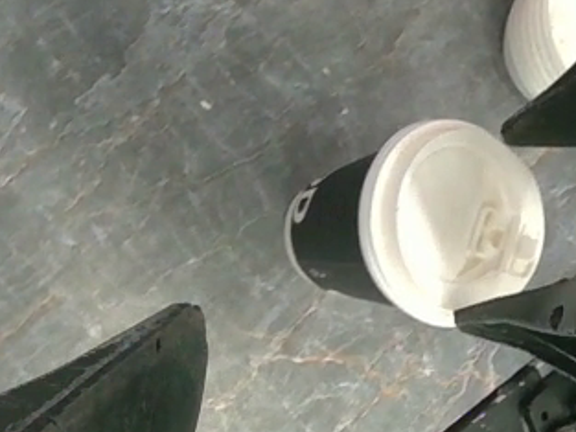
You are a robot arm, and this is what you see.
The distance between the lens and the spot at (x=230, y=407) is 40.5 cm.
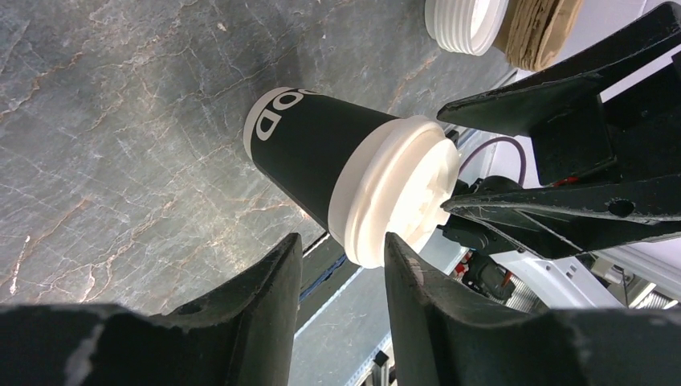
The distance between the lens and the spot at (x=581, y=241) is 19.6 cm.
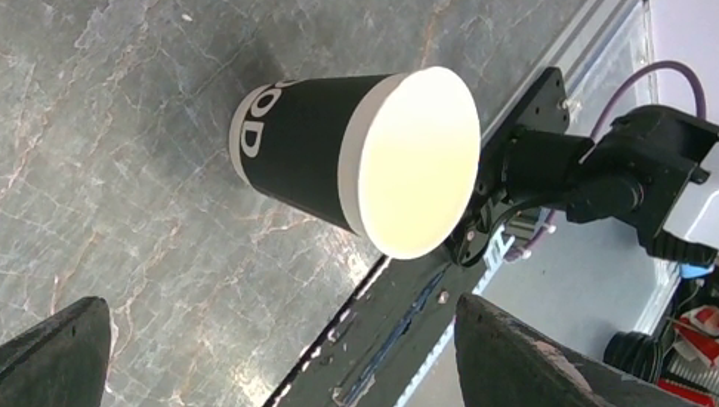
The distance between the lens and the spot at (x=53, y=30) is 26.5 cm.
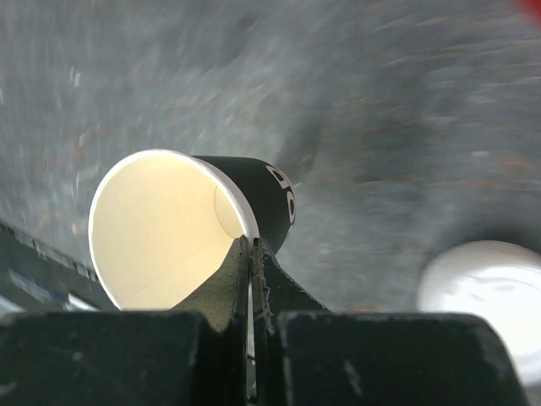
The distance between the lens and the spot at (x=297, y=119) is 29.0 cm.
